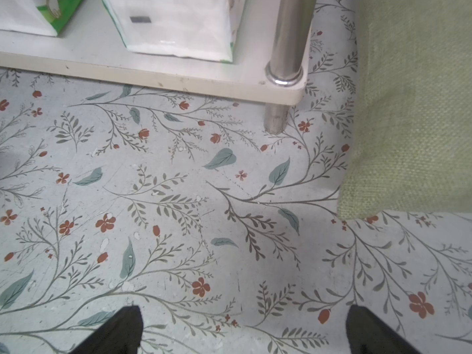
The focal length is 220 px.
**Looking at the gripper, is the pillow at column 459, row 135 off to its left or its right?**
right

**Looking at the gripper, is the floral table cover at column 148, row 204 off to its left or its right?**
left

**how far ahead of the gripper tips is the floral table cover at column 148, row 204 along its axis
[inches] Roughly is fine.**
5 inches

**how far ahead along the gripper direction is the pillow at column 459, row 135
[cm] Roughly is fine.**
6 centimetres

